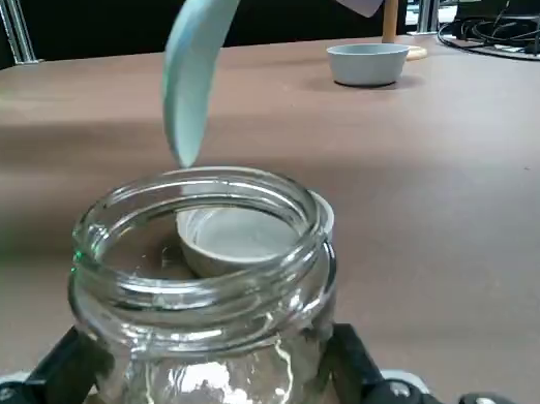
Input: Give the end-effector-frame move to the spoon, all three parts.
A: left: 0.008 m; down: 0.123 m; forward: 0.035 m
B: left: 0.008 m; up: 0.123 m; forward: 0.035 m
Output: B
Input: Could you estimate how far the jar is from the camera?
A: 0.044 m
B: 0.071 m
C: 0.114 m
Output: C
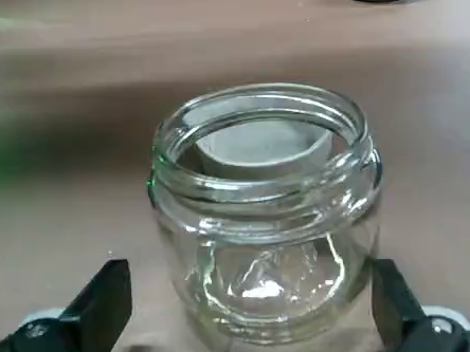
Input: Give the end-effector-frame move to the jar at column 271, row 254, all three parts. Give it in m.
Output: Right: 0.007 m; up: 0.003 m; forward: 0.003 m
